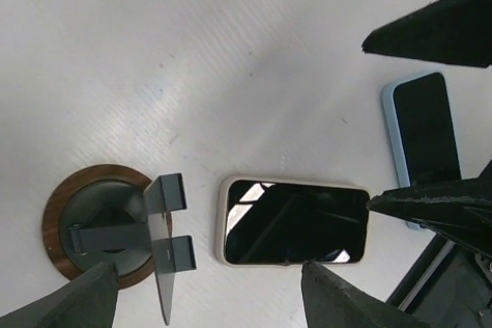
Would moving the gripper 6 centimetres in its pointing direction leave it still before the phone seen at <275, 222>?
Yep

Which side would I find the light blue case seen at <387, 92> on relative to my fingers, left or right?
Right

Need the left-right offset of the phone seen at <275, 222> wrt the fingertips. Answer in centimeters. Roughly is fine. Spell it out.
Right five centimetres

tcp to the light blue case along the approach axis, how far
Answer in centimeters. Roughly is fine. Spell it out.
Twenty-five centimetres

